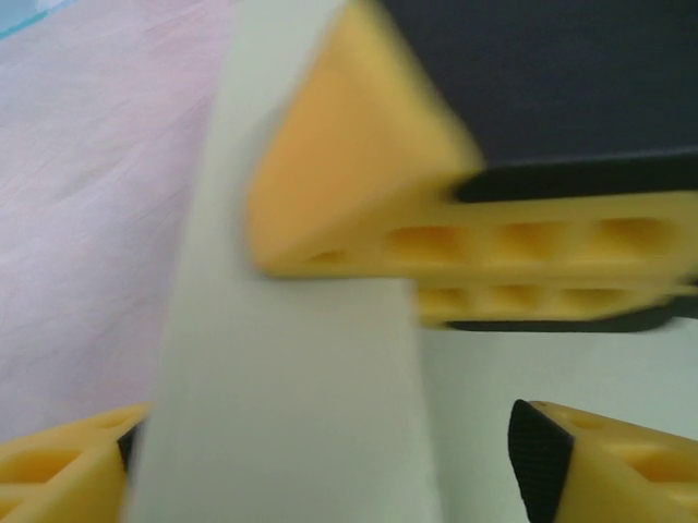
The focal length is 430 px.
Estimate how far from the lens the spot at pixel 16,92 is. 28.3cm
Work out whether the spot at pixel 433,397 or the spot at pixel 34,196 is the more distant one. the spot at pixel 34,196
Estimate depth: the spot at pixel 563,389. 15.7cm
How far does the camera sit from the spot at pixel 305,387? 5.8cm
Measure the spot at pixel 563,389 to the spot at pixel 16,92, straight line. 36.2cm
What distance separates the spot at pixel 438,423 from the camera? 15.2cm
Taking 30cm as the threshold, is the spot at pixel 33,386 beyond it from the camera? no
